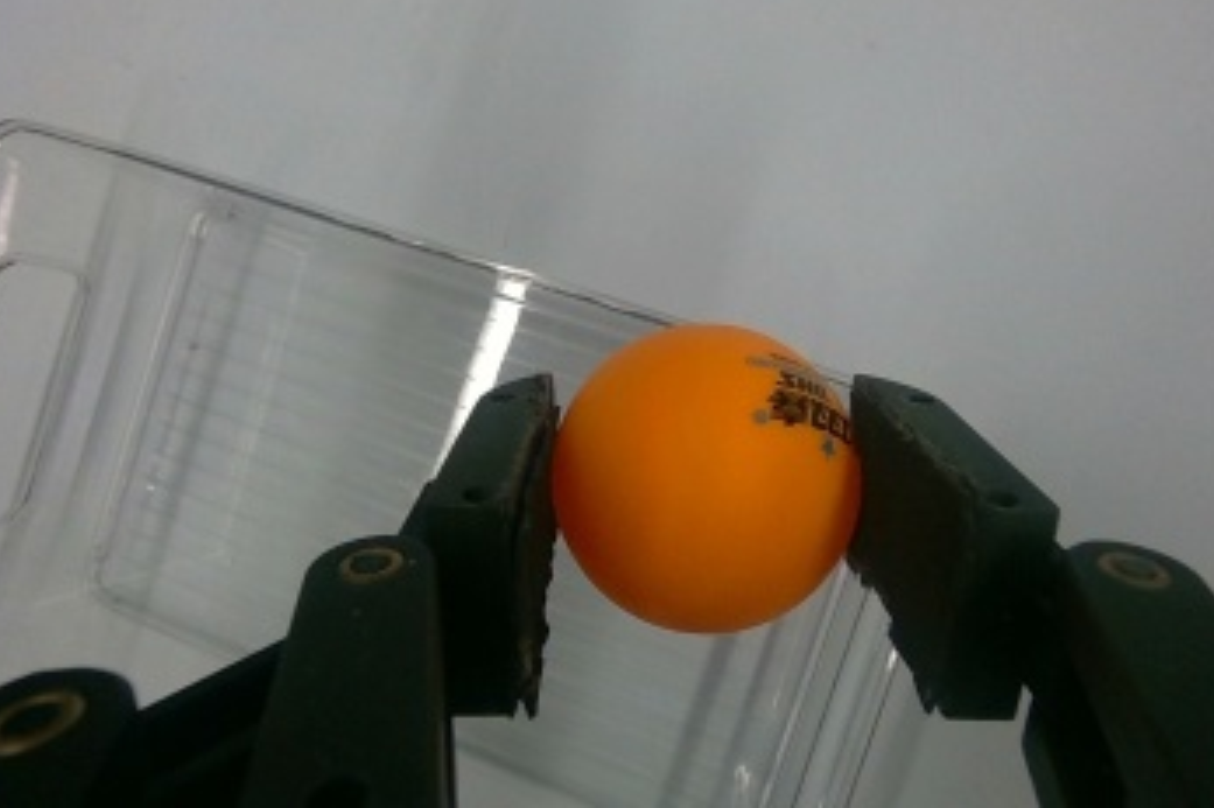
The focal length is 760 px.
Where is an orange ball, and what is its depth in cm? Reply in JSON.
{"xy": [704, 463], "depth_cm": 7.6}
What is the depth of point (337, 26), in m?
0.274
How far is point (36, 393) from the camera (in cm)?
29.5
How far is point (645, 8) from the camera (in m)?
0.252
